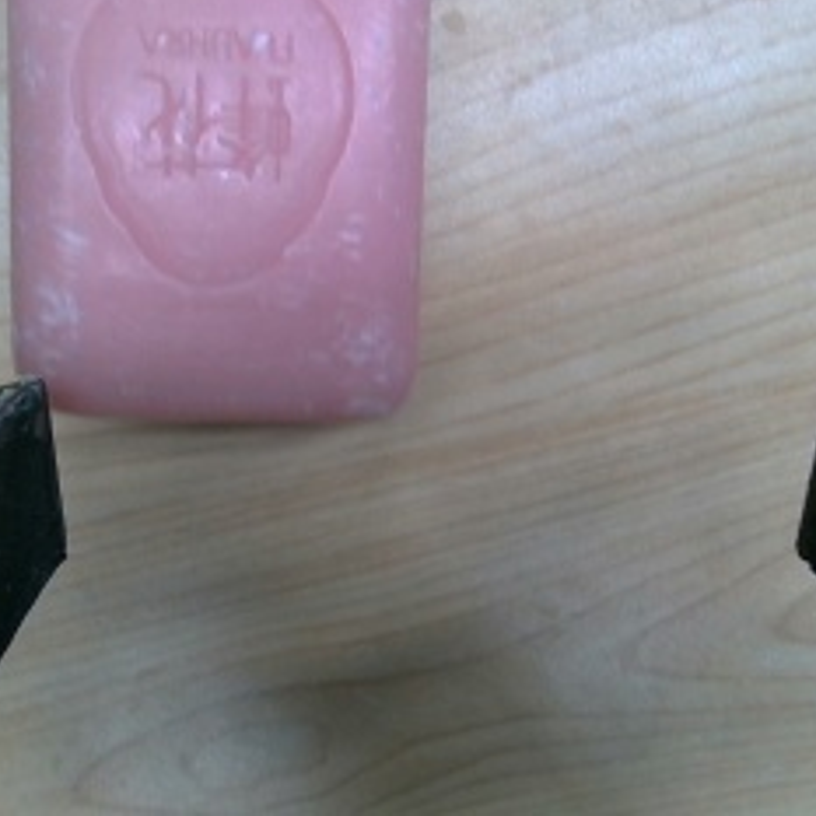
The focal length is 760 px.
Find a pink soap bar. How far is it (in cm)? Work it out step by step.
Pixel: (218, 92)
Edges: (15, 197), (422, 197)
Apparent size = 422 - 15 = 407 px
True size: about 4.9 cm
Distance from the camera = focal length * true size / apparent size = 760 * 4.9 / 407 = 9.1 cm
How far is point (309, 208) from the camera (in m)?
0.090
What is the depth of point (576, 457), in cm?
12.8
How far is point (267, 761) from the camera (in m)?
0.131
